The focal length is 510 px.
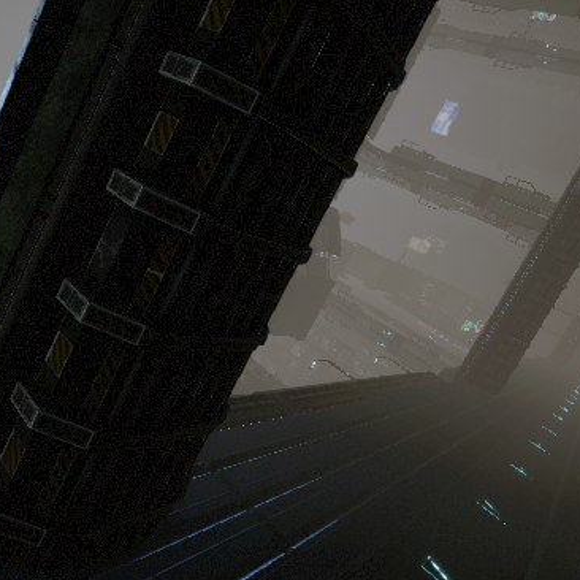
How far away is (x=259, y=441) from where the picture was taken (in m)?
12.2

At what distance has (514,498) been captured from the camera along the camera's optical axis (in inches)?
729

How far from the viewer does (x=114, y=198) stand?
5.39 metres

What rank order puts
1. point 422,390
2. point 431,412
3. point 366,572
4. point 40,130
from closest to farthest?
point 40,130
point 366,572
point 431,412
point 422,390

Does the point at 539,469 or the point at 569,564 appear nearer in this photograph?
the point at 569,564

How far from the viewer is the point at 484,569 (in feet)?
42.7

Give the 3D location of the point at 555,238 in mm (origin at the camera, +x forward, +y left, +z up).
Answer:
(30511, -14291, 3095)

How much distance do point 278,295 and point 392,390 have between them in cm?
1833

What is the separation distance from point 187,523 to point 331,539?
3.10 metres

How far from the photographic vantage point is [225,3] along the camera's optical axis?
15.3 feet

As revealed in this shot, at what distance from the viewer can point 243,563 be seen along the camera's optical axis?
8415 mm

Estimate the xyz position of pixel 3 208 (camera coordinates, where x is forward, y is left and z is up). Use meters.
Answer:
(5.21, 3.21, 0.91)

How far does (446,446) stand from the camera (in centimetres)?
1929

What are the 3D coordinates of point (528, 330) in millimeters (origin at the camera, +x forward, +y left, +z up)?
(31365, -12968, -1974)

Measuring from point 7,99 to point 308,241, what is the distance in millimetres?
4262

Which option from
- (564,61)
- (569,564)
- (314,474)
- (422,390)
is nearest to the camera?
(314,474)

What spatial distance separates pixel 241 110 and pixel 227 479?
25.0 ft

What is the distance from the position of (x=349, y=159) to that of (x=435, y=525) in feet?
34.6

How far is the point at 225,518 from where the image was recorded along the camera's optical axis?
9185mm

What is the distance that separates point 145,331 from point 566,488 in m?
21.3

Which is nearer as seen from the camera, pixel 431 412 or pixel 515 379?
pixel 431 412

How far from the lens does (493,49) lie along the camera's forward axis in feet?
173

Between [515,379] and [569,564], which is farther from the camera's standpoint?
[515,379]
